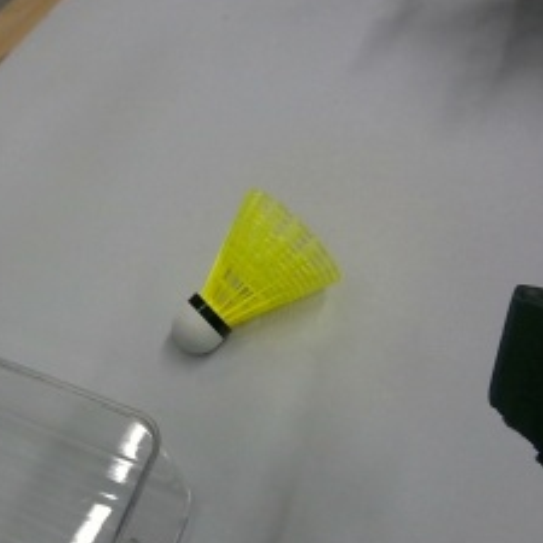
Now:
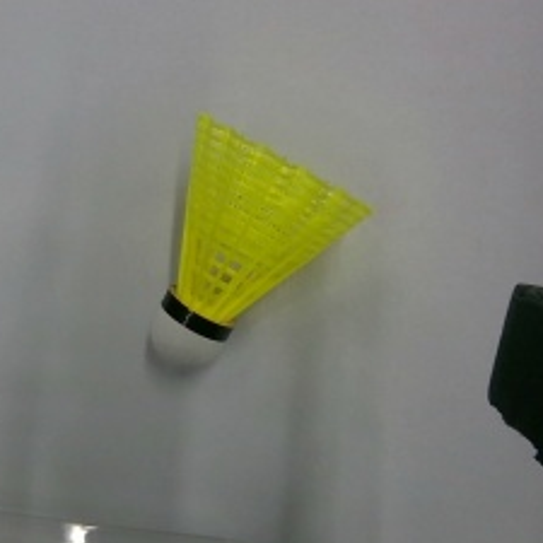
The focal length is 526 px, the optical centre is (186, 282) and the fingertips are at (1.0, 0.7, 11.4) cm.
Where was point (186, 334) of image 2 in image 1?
[202, 322]
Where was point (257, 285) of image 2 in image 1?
[258, 305]
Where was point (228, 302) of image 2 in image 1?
[237, 311]
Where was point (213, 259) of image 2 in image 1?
[235, 278]
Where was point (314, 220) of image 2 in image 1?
[306, 270]
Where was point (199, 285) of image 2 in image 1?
[219, 294]
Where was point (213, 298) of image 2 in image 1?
[228, 305]
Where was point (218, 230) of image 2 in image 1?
[243, 261]
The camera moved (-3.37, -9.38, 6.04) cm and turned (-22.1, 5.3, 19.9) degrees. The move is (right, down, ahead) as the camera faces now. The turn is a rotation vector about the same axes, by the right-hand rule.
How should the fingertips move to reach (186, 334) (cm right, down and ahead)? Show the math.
Match in image 1: (202, 322)
Lens distortion: small
Without the rotation = (202, 322) rotated by (22.1, -5.3, -19.9) degrees = (130, 118)
Shift in y = 118 - 334 = -216 px
Pixels from centre = 118 - 282 = -164 px
Depth = (focal length * move down - pixels from centre * move ahead) / shift = (526 * (-9.38) - (-164) * 6.04) / (-216) = (-4933.88 - (-990.56)) / (-216) = -3943.32 / (-216) = 18.3 cm
Right of the camera = (x - centre x) * depth / focal length = (186 - 186) * 18.3 / 526 = 0.0 cm
Down from the camera = (y - centre y) * depth / focal length = (334 - 282) * 18.3 / 526 = 1.8 cm
From the fingertips = (right, down, depth) - fingertips = (0.0, 1.8, 18.3) - (1.0, 0.7, 11.4) = (-1.0, 1.1, 6.9) cm
Between the fingers? no
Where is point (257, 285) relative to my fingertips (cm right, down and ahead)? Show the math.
Match in image 1: (258, 305)
Lens distortion: small
Without the rotation = (258, 305) rotated by (22.1, -5.3, -19.9) degrees = (179, 80)
Shift in y = 80 - 285 = -205 px
Pixels from centre = 80 - 282 = -202 px
Depth = (focal length * move down - pixels from centre * move ahead) / shift = (526 * (-9.38) - (-202) * 6.04) / (-205) = (-4933.88 - (-1220.08)) / (-205) = -3713.8 / (-205) = 18.1 cm
Right of the camera = (x - centre x) * depth / focal length = (257 - 186) * 18.1 / 526 = 2.4 cm
Down from the camera = (y - centre y) * depth / focal length = (285 - 282) * 18.1 / 526 = 0.1 cm
From the fingertips = (right, down, depth) - fingertips = (2.4, 0.1, 18.1) - (1.0, 0.7, 11.4) = (1.4, -0.6, 6.7) cm
Between the fingers? no
